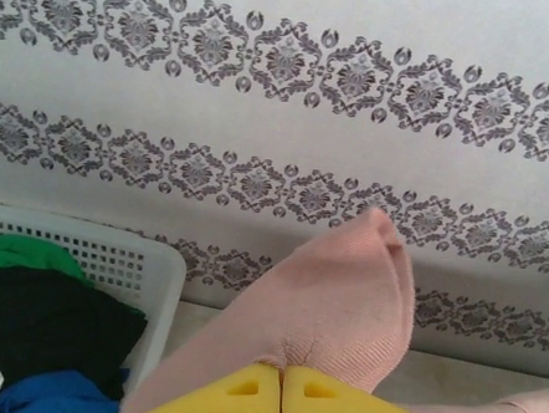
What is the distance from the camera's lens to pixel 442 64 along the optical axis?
0.389 meters

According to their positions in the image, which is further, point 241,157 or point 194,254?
point 194,254

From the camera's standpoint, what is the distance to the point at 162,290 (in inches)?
20.51

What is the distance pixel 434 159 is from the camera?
1.475 feet

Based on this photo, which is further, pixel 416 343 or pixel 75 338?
pixel 416 343

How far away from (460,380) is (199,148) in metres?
0.436

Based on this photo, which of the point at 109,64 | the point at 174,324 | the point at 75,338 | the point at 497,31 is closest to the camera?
the point at 497,31

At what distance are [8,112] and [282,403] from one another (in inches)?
18.60

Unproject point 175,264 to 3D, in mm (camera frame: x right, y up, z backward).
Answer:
(-105, -62, -521)

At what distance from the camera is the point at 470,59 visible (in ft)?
1.263

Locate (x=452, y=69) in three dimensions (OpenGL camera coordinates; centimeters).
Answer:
(14.3, 11.0, -39.2)

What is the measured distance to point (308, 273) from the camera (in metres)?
0.110

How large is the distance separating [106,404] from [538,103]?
0.454m

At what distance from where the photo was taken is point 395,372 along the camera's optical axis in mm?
600

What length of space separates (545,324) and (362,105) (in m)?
0.385

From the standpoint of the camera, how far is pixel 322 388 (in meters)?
0.081

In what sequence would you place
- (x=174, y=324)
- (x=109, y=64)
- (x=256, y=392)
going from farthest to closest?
(x=174, y=324) > (x=109, y=64) > (x=256, y=392)

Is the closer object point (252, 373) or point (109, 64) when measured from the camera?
point (252, 373)

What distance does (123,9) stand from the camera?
384 mm

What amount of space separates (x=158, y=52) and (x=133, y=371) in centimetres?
29.9

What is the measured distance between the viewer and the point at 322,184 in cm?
48.0

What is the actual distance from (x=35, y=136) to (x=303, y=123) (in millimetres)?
260

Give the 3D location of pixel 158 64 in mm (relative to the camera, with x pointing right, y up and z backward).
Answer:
(-97, 119, -412)
